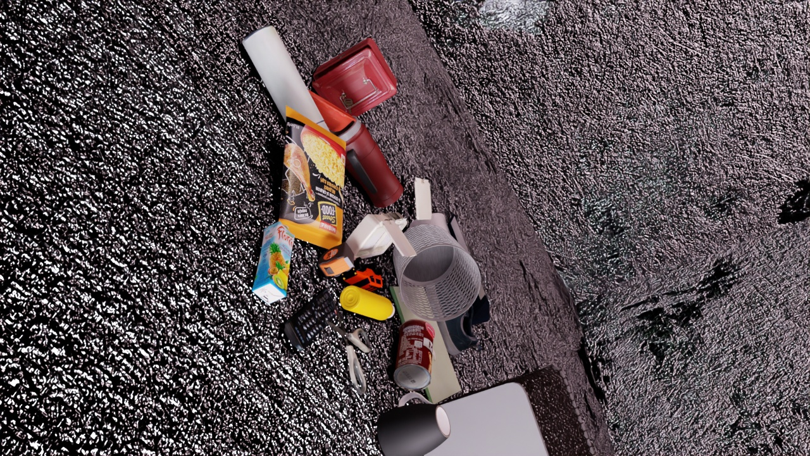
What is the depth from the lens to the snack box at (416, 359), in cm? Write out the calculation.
Opposite edges: (417, 319), (410, 390)
Physical size parallel to the image plane ≈ 13.5 cm
Apparent size = √((417 − 410)² + (390 − 319)²) = 71 px
Focal length ≈ 580 px
Distance from the camera = focal length × physical size ÷ apparent size = 580 × 13.5 ÷ 71 = 110.3 cm
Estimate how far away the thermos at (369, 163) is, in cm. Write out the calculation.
Opposite edges: (343, 129), (391, 203)
Physical size parallel to the image plane ≈ 19.0 cm
Apparent size = √((391 − 343)² + (203 − 129)²) = 88 px
Distance from the camera = focal length × physical size ÷ apparent size = 580 × 19.0 ÷ 88 = 125.2 cm
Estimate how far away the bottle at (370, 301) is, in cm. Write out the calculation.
Opposite edges: (340, 294), (394, 313)
Physical size parallel to the image plane ≈ 10.3 cm
Apparent size = √((394 − 340)² + (313 − 294)²) = 57 px
Distance from the camera = focal length × physical size ÷ apparent size = 580 × 10.3 ÷ 57 = 104.8 cm
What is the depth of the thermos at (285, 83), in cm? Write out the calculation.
Opposite edges: (269, 25), (324, 128)
Physical size parallel to the image plane ≈ 21.5 cm
Apparent size = √((324 − 269)² + (128 − 25)²) = 117 px
Distance from the camera = focal length × physical size ÷ apparent size = 580 × 21.5 ÷ 117 = 106.6 cm
